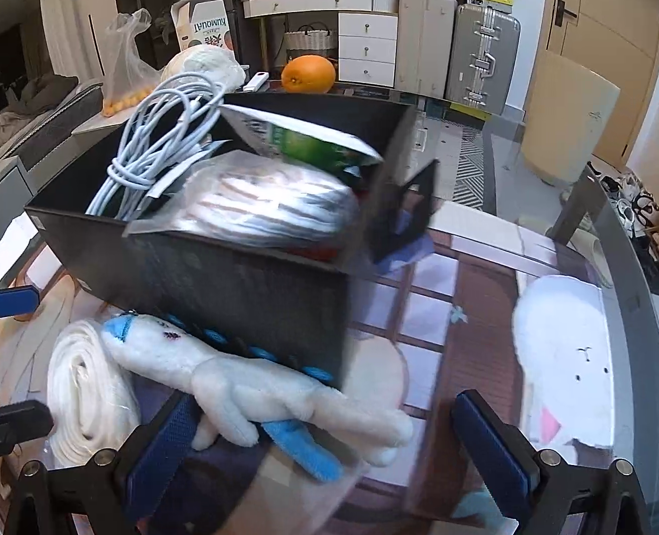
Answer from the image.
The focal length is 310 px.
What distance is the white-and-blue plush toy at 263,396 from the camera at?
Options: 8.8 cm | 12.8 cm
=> 8.8 cm
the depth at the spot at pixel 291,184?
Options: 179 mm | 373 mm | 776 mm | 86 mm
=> 86 mm
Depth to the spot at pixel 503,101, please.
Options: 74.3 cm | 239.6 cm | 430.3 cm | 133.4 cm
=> 133.4 cm
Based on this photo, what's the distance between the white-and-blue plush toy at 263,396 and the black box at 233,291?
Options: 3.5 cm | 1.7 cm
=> 3.5 cm
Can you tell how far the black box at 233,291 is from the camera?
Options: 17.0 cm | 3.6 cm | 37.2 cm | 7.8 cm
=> 7.8 cm
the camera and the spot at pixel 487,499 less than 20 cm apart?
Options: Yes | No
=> Yes
